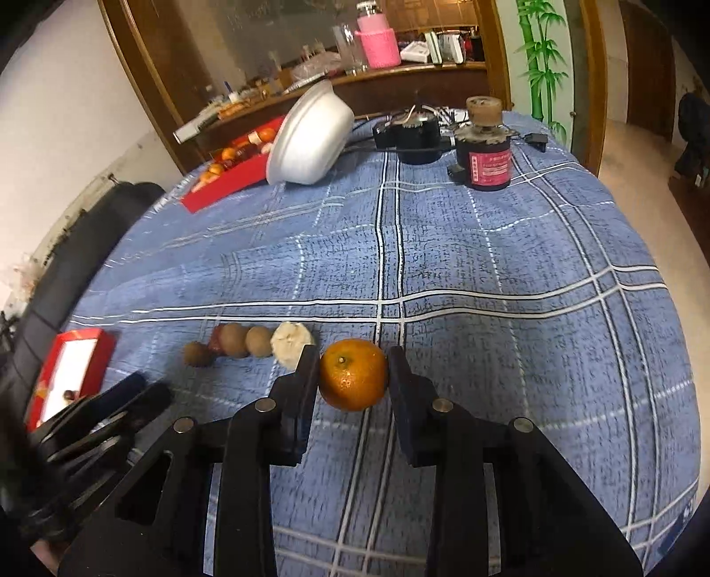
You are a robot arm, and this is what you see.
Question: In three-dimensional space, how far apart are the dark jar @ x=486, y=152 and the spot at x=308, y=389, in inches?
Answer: 9 in

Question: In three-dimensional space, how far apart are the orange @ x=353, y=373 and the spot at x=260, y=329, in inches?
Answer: 4 in

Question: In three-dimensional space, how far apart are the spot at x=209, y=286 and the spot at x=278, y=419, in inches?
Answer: 9 in

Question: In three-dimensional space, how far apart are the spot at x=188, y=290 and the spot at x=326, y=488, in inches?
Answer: 10 in

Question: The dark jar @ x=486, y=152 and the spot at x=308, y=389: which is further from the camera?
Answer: the dark jar @ x=486, y=152

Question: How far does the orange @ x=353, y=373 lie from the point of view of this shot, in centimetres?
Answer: 10 cm

